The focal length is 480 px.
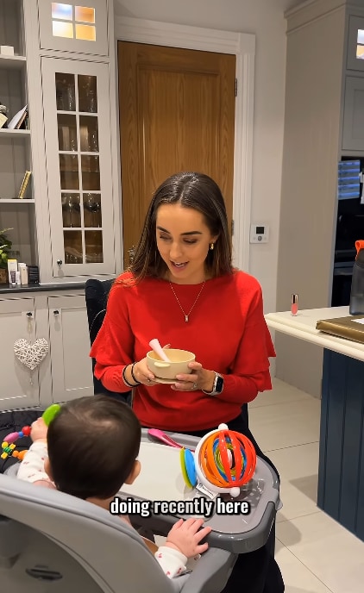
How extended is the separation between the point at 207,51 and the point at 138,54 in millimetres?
479

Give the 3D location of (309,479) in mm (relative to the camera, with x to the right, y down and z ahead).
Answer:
(618, 891, 2354)

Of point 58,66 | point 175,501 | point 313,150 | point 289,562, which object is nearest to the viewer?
point 175,501

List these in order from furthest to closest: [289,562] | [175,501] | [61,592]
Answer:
[289,562], [175,501], [61,592]

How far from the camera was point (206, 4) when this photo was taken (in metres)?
3.13

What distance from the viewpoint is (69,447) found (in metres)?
0.71

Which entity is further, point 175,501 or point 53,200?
point 53,200

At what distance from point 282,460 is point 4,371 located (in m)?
1.61

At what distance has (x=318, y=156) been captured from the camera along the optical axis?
123 inches

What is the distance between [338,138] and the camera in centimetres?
293

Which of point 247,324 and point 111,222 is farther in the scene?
point 111,222

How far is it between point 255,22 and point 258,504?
329 centimetres

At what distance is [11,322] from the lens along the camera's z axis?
274 centimetres

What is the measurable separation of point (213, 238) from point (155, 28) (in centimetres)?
233

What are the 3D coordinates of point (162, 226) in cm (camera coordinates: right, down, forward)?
(-5, -17, 119)

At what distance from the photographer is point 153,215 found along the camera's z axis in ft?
4.12

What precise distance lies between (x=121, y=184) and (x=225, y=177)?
2.50 feet

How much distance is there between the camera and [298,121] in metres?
3.29

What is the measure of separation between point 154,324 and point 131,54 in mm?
2322

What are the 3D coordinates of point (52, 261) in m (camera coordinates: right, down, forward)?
(-0.75, -0.20, 2.81)

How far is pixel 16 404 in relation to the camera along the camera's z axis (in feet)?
9.26

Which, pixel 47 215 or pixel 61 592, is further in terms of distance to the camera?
pixel 47 215

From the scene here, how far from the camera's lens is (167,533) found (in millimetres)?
895
